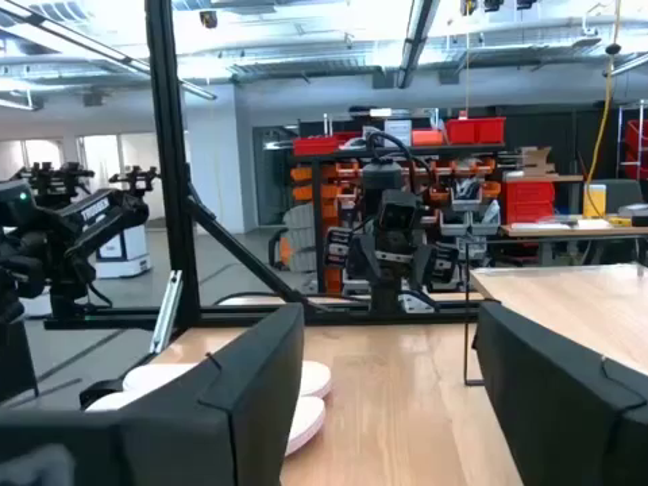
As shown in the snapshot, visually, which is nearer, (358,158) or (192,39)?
(358,158)

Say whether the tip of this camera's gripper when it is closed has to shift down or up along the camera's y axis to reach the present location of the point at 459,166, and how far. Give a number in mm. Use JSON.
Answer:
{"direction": "up", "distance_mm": 410}

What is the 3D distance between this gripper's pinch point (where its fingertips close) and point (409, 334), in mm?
628

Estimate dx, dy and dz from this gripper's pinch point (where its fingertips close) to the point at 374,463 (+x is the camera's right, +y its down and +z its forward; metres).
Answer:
(0.031, 0.187, 0.295)

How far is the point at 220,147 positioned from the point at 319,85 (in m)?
1.42

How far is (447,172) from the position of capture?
7.320 feet

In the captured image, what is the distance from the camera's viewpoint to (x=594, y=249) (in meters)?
2.54

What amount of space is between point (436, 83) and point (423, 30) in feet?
4.82

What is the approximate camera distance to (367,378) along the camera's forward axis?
568 millimetres

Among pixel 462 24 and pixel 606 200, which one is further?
pixel 462 24

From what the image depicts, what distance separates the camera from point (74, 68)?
4929mm

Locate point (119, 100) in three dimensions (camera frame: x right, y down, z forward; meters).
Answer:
(-2.273, -1.587, 4.971)

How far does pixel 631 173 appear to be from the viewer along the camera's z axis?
410.1 cm

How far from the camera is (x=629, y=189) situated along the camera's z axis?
2.68 metres

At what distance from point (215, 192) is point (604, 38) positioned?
4632mm

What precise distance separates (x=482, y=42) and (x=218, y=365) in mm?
5373

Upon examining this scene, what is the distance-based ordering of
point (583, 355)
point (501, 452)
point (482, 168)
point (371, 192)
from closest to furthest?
1. point (583, 355)
2. point (501, 452)
3. point (371, 192)
4. point (482, 168)

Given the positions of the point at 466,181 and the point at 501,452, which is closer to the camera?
the point at 501,452

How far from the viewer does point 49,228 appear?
2.341ft

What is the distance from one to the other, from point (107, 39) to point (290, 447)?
5.01 m

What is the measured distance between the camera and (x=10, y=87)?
16.265 feet

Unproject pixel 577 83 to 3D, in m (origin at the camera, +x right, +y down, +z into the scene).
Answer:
(2.825, -1.785, 4.709)

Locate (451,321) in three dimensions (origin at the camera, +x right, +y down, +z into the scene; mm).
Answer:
(220, 136, 739)

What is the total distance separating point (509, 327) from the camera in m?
0.09

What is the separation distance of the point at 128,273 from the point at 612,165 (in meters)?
5.27

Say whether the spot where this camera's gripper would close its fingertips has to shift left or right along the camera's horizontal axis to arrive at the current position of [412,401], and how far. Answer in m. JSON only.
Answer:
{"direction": "right", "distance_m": 0.088}

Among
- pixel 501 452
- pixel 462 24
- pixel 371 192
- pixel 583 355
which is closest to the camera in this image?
pixel 583 355
